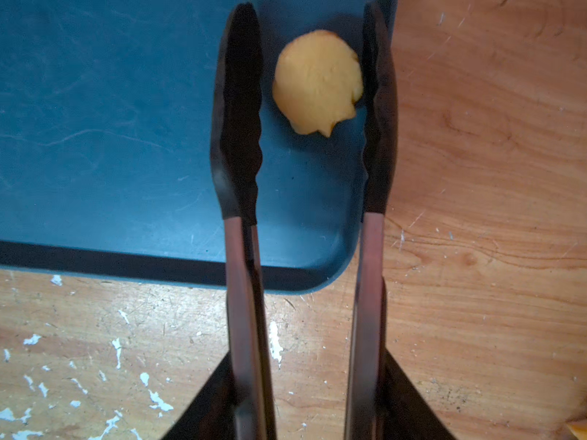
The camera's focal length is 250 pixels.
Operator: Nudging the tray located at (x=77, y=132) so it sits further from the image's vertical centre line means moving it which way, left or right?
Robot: left
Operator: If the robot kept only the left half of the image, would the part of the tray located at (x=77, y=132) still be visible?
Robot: yes
